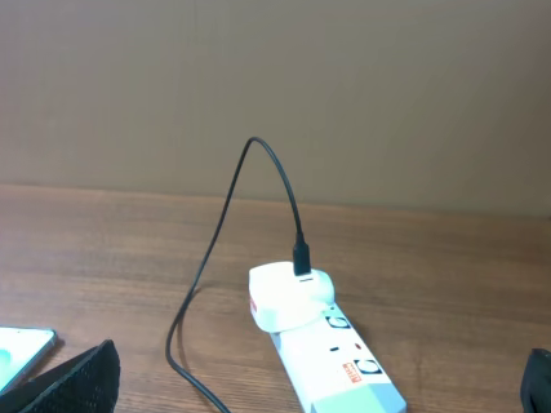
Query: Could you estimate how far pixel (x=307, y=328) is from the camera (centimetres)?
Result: 34.2
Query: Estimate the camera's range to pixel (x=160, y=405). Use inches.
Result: 12.3
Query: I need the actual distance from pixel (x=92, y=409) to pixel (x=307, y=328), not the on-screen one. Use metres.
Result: 0.269
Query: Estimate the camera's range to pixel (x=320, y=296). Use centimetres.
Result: 34.4
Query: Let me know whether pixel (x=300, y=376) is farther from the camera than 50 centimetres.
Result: No.
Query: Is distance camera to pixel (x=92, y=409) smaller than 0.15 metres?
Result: Yes.
